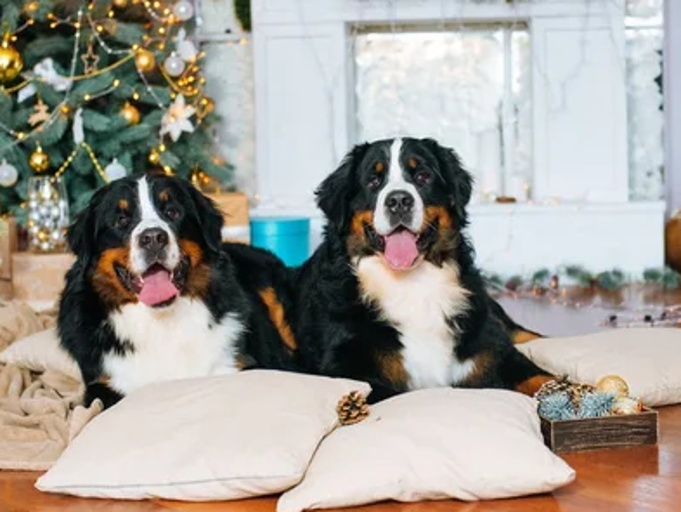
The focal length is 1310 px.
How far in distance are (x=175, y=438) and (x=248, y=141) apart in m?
4.51

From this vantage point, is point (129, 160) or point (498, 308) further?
point (129, 160)

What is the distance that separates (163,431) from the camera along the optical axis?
113 inches

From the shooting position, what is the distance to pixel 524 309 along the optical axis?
5.78 metres

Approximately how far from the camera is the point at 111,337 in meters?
3.40

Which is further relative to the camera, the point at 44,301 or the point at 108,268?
the point at 44,301

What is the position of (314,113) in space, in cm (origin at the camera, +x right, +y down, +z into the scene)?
(-14, -75, 695)

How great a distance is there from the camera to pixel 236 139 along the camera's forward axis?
23.8 ft

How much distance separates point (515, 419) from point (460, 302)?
2.08ft

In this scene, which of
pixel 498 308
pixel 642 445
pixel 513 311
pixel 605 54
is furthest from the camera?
pixel 605 54

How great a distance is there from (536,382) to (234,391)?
84cm

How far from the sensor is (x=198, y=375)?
3.37 m

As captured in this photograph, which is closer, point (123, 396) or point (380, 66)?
point (123, 396)

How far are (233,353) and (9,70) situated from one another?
294 centimetres

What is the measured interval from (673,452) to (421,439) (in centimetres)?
71

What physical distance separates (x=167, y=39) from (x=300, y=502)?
3919 mm

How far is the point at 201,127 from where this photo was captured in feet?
21.7

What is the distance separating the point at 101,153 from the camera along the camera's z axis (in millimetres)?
6100

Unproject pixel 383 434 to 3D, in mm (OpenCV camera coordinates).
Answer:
(92, 379, 2797)

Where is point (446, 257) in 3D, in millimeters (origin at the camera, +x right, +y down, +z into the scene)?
(280, 5, 3475)

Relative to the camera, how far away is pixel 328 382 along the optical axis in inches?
122

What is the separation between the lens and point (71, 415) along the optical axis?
3277mm

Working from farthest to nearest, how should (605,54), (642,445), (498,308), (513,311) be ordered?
(605,54), (513,311), (498,308), (642,445)
